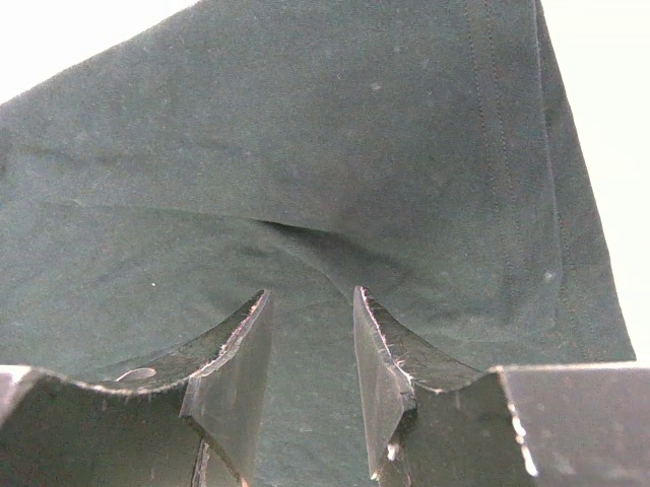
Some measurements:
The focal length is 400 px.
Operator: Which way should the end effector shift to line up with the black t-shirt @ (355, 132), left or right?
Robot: right
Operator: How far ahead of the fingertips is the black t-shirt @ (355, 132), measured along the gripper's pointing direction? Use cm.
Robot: 6.0
